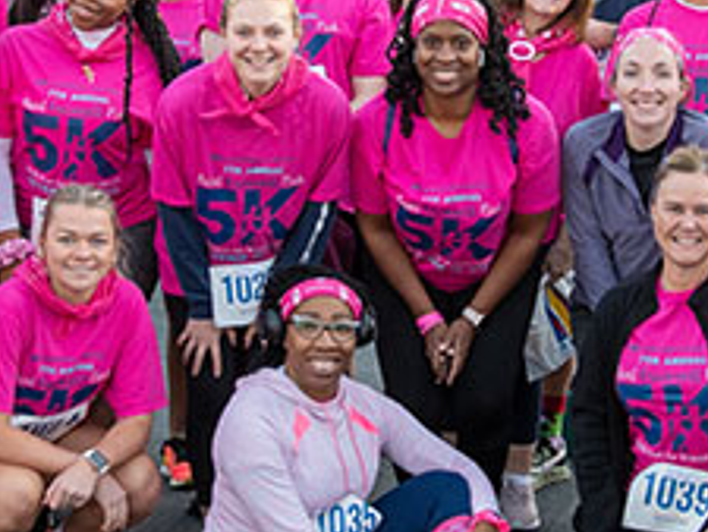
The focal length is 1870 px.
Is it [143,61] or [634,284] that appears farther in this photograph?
[143,61]

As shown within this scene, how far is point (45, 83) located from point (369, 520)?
1.76m

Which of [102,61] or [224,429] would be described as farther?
[102,61]

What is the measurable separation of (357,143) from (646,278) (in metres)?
1.15

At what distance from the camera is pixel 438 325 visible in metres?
5.52

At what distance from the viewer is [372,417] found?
16.8 feet

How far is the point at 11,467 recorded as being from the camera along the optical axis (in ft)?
16.9

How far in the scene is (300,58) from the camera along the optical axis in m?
5.59

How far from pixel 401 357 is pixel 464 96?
786 mm

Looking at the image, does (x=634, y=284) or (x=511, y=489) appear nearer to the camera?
(x=634, y=284)

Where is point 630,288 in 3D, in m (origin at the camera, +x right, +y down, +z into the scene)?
(0.72, 0.06, 4.88)

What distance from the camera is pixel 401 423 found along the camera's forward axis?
517 cm

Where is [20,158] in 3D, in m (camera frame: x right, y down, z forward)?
(-1.00, -0.32, 5.92)

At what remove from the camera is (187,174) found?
18.3ft

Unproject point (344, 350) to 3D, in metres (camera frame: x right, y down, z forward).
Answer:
(-0.02, 0.22, 4.96)

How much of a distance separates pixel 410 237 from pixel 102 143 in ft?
3.28

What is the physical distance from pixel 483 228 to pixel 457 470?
2.56ft

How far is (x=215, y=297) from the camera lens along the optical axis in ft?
18.5

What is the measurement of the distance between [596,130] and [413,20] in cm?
62

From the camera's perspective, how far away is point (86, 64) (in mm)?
5853

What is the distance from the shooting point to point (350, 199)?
5.69 metres
